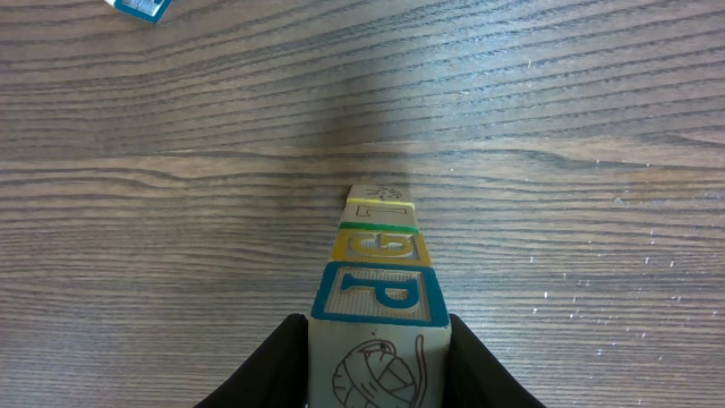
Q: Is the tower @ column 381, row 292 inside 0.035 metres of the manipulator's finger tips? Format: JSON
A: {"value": true}
